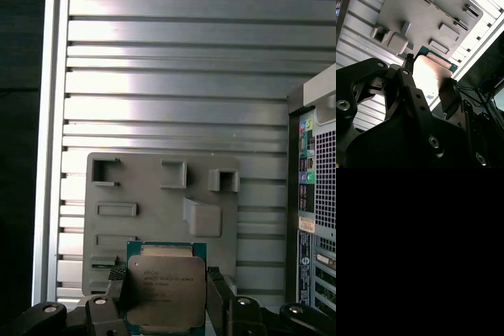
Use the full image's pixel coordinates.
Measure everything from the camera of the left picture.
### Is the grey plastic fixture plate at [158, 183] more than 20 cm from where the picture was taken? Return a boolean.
true

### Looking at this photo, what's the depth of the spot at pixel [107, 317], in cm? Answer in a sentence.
The distance from the camera to the spot at pixel [107, 317] is 9.5 cm.

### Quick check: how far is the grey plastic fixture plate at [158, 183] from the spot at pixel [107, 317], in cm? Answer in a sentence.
The distance of the grey plastic fixture plate at [158, 183] from the spot at pixel [107, 317] is about 30.5 cm.

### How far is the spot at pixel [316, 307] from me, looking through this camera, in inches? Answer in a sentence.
The distance from the camera to the spot at pixel [316, 307] is 15.0 in.

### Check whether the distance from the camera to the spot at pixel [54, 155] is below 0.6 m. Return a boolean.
true

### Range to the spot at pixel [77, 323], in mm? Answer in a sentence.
Along the camera's viewing axis, the spot at pixel [77, 323] is 101 mm out.

